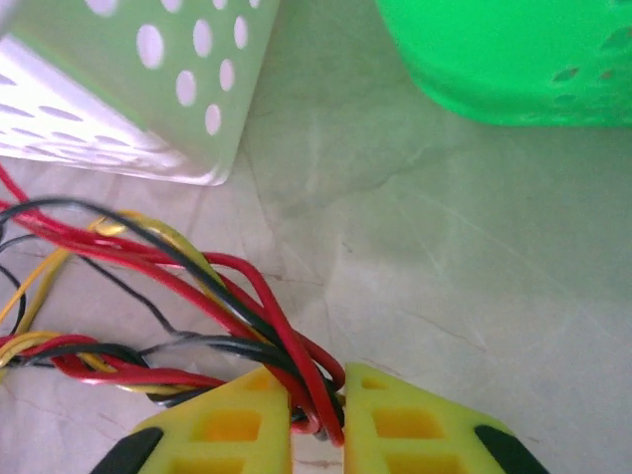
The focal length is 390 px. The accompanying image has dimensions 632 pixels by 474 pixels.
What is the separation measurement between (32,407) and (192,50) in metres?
0.13

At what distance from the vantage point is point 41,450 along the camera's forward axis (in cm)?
12.8

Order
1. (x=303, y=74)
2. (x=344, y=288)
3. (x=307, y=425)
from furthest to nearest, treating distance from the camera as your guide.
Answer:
(x=303, y=74), (x=344, y=288), (x=307, y=425)

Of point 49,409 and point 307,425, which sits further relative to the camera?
point 49,409

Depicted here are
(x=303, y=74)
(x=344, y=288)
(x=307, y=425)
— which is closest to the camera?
(x=307, y=425)

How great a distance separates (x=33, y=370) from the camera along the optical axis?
0.14 m

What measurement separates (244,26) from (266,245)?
66mm

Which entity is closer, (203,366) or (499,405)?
(499,405)

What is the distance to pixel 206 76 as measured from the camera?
10.1 cm

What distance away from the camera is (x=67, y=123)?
8.8 cm

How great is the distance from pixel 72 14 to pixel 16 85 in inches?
0.69

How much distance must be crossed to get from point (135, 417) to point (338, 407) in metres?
0.08

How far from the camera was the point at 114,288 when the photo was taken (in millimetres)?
135

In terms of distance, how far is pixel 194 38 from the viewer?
93mm

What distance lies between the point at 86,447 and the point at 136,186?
0.09 meters

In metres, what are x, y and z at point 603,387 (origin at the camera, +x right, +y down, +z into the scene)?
(0.071, 0.037, 0.096)

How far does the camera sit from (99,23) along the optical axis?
6.6 cm

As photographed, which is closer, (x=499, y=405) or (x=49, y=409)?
(x=499, y=405)

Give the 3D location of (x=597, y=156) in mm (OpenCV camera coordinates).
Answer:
(78, -22, 108)

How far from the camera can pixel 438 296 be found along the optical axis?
4.32 inches

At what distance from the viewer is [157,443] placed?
0.198ft

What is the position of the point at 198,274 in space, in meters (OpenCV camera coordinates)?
(-0.025, 0.008, 0.084)
